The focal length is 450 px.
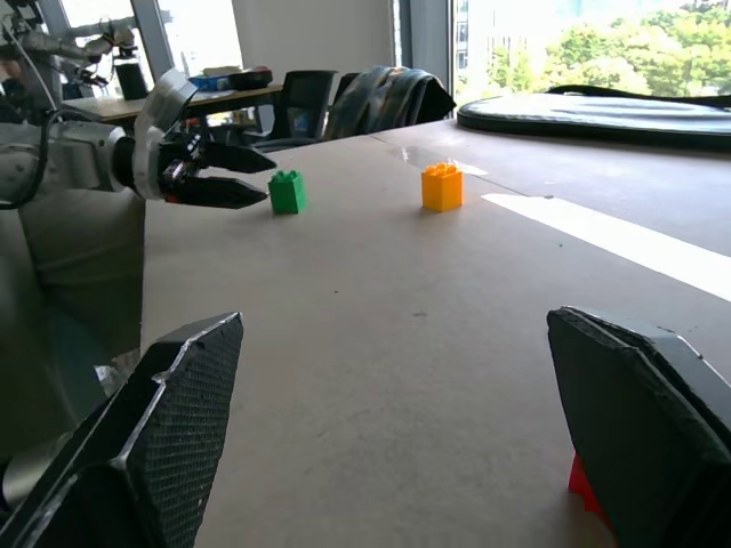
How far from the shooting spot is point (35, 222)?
2.369ft

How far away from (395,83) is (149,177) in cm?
79.9

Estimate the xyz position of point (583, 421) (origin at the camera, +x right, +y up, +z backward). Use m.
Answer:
(0.042, -0.028, -0.085)

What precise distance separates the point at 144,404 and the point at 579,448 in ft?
0.253

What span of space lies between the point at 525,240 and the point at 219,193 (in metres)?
0.283

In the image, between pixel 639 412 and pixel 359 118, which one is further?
pixel 359 118

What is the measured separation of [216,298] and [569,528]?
0.270 metres

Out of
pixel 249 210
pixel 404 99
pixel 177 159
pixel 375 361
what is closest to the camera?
pixel 375 361

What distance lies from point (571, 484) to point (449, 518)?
5.3cm

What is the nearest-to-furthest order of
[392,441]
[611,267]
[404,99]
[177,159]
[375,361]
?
[392,441] → [375,361] → [611,267] → [177,159] → [404,99]

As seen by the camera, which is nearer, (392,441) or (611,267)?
(392,441)

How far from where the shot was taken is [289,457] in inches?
8.35

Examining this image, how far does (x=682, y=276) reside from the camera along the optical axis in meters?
0.315

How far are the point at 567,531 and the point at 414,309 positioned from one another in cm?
16.4

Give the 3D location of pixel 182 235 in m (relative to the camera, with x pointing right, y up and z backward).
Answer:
(-0.182, 0.039, -0.464)

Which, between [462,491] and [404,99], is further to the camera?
[404,99]

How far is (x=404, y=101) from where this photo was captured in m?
1.049

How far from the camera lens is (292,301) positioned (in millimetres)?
334

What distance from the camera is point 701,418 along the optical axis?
61 mm

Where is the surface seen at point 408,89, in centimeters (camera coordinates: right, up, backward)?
(11.5, 43.0, -105.0)

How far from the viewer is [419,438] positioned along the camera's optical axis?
0.706 feet

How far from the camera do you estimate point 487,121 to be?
789 mm

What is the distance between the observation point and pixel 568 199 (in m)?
0.463
